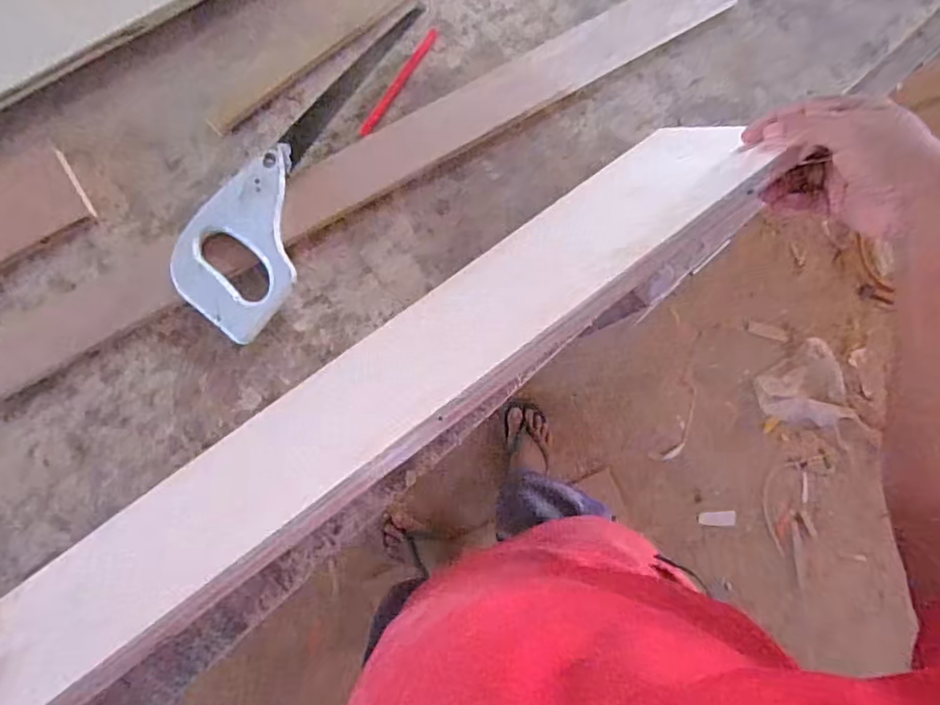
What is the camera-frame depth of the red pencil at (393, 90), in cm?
58.3
